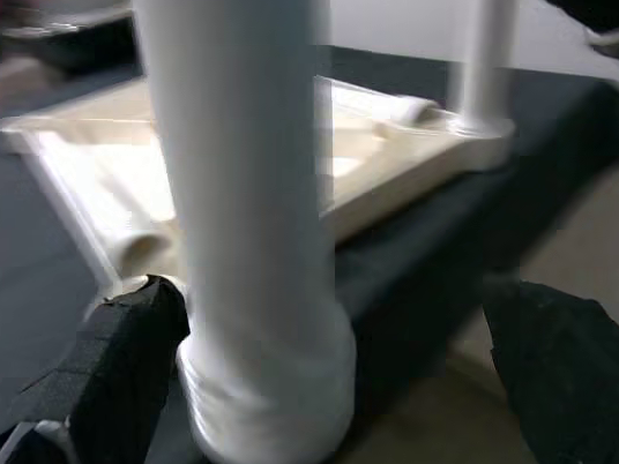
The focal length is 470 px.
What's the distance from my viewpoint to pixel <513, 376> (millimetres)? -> 89 millimetres.
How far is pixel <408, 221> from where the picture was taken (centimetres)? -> 37.1 centimetres.
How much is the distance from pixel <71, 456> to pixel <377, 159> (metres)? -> 0.388 metres.
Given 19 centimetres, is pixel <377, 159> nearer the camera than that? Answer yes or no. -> No.
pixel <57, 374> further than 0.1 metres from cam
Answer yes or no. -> No.
